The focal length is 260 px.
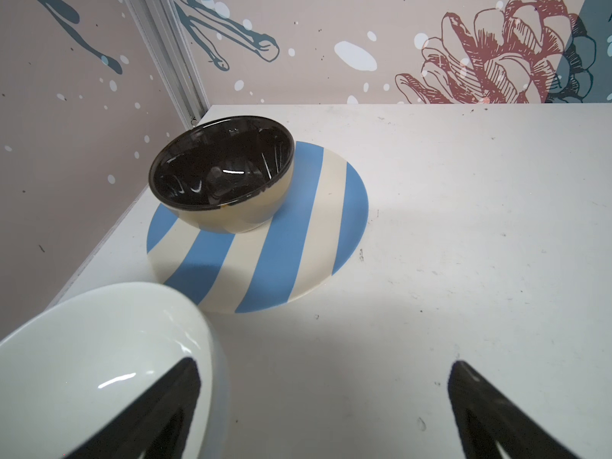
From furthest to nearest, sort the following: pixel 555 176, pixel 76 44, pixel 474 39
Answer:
pixel 474 39 > pixel 76 44 > pixel 555 176

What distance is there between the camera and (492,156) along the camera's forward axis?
26.8 centimetres

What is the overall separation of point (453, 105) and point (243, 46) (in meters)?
0.315

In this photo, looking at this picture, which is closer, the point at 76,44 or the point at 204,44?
the point at 76,44

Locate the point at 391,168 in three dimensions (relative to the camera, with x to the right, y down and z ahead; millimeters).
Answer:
(94, -62, 274)

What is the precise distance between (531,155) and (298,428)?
328 mm

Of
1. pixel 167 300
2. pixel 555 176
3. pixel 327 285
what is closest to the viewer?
pixel 167 300

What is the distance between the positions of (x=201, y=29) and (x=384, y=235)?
38.6 cm

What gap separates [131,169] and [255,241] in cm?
24.7

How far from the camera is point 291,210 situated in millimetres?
246

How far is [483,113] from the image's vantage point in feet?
1.055

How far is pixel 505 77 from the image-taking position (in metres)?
0.346

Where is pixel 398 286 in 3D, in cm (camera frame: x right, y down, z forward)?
(7.0, 4.0, 19.0)

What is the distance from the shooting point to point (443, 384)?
0.149m

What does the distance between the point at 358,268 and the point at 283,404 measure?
0.100 m

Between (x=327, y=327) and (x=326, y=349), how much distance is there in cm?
1.4

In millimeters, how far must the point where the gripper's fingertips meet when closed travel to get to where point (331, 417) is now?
73

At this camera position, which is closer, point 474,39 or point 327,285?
point 327,285

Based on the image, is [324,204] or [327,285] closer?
[327,285]

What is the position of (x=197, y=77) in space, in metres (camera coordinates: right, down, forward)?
(-0.173, -0.229, 0.424)

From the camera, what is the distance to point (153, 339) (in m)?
0.151

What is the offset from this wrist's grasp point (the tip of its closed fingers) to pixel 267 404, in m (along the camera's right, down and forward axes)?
(-0.029, 0.048, 0.060)

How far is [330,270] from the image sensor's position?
20.0cm

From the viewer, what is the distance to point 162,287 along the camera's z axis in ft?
0.452

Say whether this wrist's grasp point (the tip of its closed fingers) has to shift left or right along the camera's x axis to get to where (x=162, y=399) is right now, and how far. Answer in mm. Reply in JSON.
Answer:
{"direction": "left", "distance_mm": 48}

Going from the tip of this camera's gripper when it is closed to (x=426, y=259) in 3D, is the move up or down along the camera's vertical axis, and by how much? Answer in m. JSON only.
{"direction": "up", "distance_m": 0.026}

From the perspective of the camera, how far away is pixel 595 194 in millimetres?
219
